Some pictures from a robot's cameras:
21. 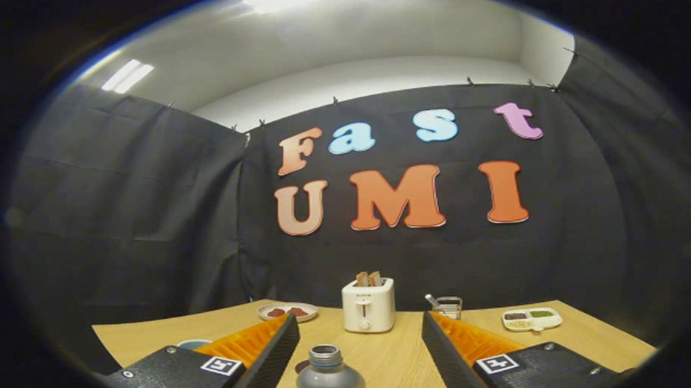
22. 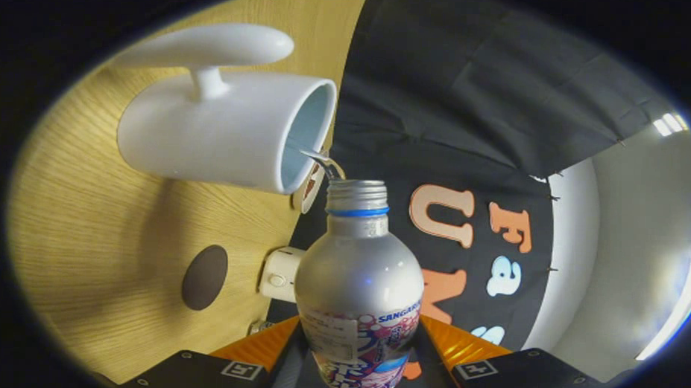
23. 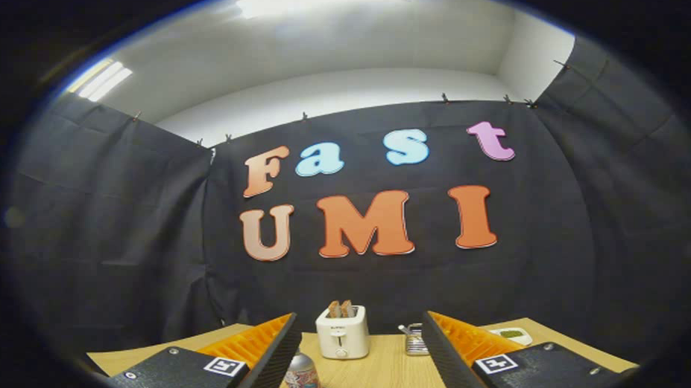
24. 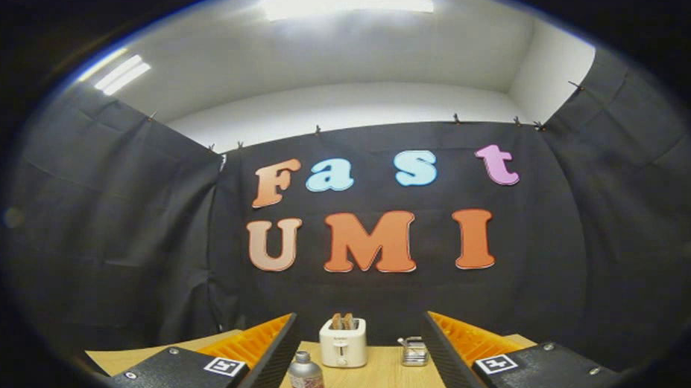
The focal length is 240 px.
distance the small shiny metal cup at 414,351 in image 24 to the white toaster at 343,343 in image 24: 218mm
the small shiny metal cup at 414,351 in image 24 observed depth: 537mm
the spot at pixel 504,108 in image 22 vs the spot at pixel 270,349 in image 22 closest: the spot at pixel 270,349 in image 22
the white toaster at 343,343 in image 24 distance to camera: 528mm
